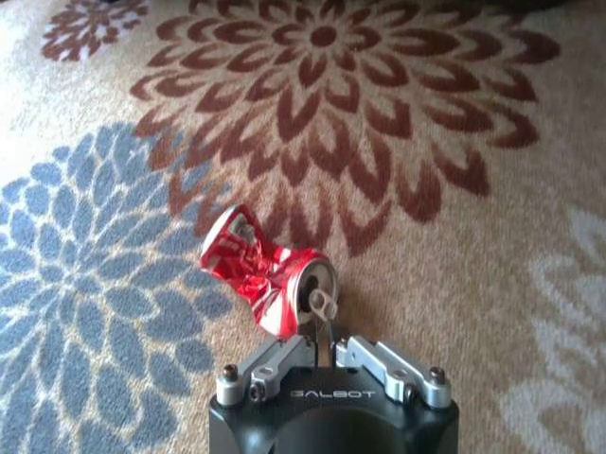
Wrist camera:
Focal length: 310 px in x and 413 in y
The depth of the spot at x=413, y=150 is 323 mm.
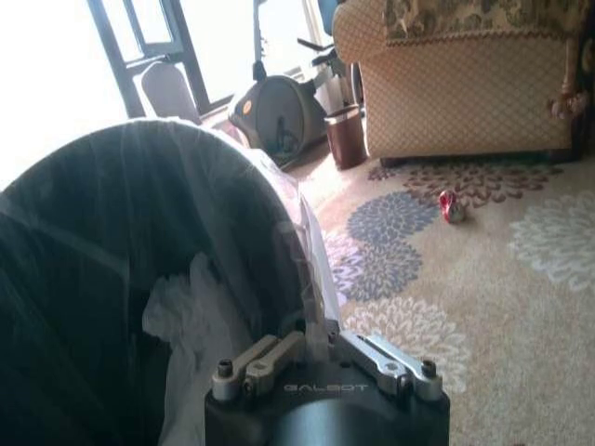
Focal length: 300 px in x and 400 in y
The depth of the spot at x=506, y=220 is 919 mm.
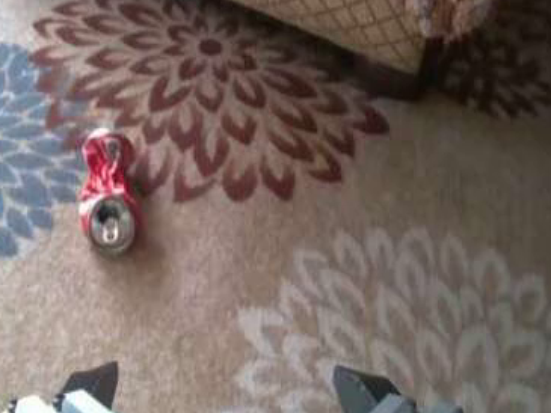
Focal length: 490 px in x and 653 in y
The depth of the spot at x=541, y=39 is 926 mm.
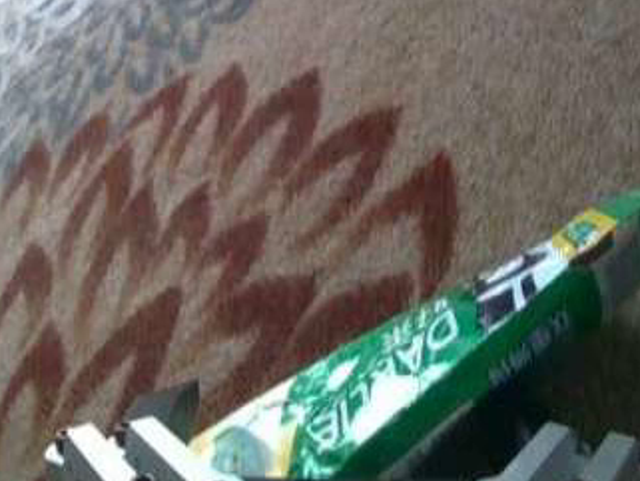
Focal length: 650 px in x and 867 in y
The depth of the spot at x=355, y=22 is 368 mm.
